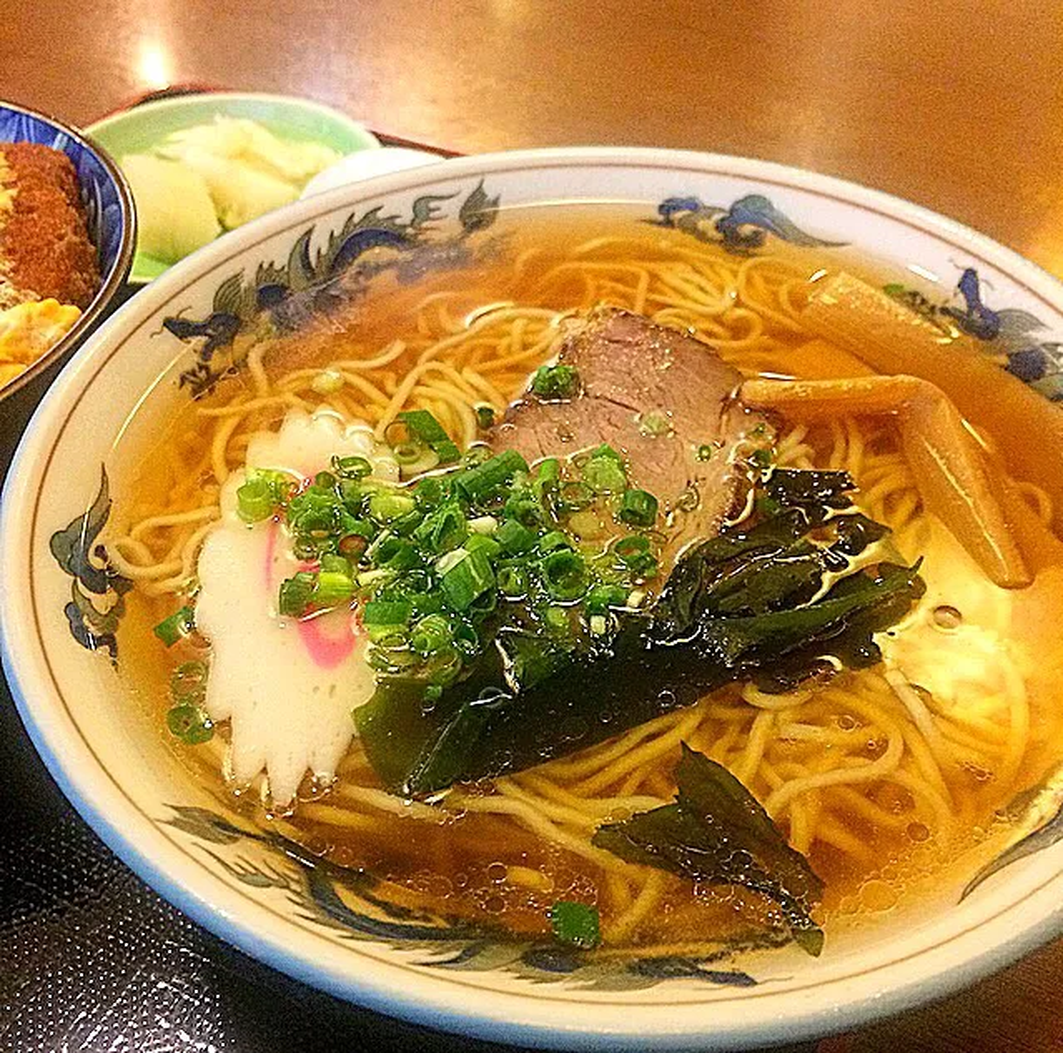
1. How long is the scallion garnish pile, in millimetres? A rough figure will do. Format: JSON
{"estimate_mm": 79}
2. How much distance separates the camera from the scallion garnish pile, in millimetres? A rough figure will do. Format: JSON
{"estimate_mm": 298}
